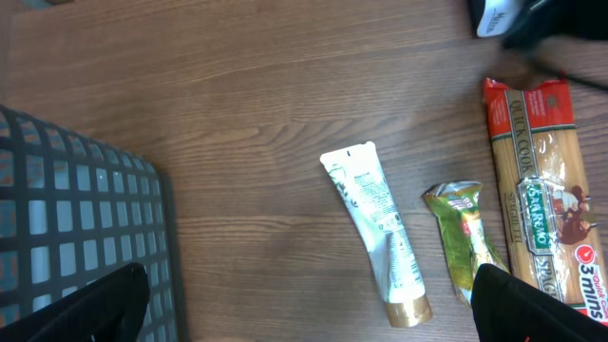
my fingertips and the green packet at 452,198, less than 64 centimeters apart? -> Yes
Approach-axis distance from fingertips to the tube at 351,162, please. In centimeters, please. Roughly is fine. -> Approx. 27 centimeters
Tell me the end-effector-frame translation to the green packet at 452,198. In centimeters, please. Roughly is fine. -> 15 centimeters to the right, 9 centimeters down and 21 centimeters forward
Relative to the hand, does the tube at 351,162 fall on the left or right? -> Right
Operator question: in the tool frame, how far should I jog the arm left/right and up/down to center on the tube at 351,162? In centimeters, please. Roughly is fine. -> 6 centimeters to the right and 8 centimeters down
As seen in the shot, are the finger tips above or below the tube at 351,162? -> Below
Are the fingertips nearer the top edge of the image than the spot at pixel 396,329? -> Yes
